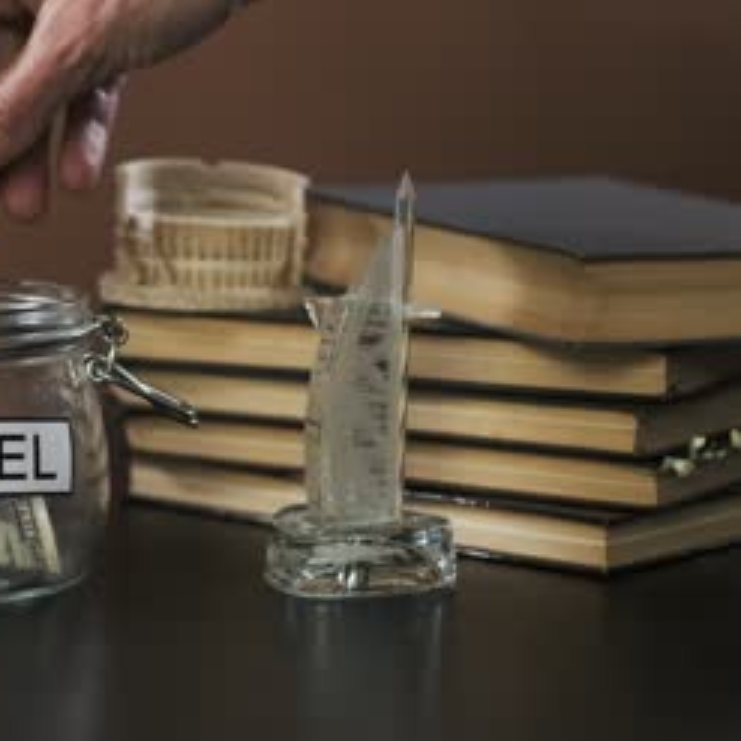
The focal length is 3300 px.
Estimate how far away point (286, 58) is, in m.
1.492
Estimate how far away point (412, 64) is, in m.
1.503
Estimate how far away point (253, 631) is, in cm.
102.8
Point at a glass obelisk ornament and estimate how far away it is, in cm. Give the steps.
Pixel: (361, 445)
Edge pixels: (349, 595), (406, 175)
Span in the image = √((406 - 349)² + (595 - 175)²) = 424 px
True span ≈ 13.8 cm
Depth = focal length · true span / span in the image = 3300 · 13.8 / 424 = 107.4 cm
